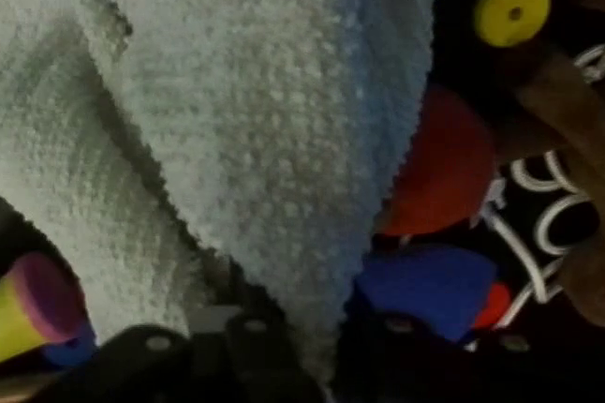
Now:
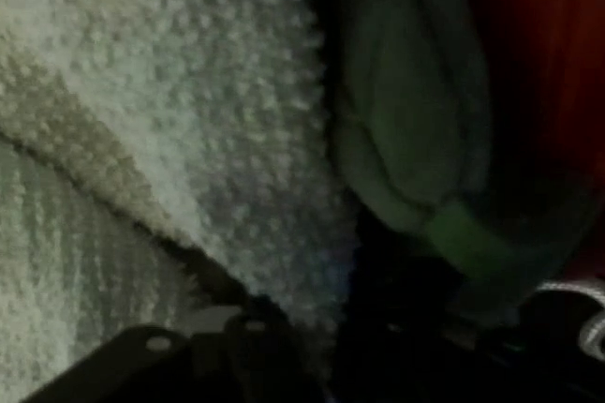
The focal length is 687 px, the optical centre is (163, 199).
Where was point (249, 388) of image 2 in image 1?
on the gripper
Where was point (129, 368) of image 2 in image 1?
on the gripper
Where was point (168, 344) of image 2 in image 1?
on the gripper
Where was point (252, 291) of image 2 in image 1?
on the gripper
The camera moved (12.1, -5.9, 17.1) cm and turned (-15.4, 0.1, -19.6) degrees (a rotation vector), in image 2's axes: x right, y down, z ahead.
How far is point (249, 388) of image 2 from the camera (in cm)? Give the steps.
Match in image 1: it moves with the camera, so can't triangulate
Depth by eye ≈ 10.0 cm
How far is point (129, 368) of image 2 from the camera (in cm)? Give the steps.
Match in image 1: it moves with the camera, so can't triangulate
Depth by eye ≈ 11.1 cm
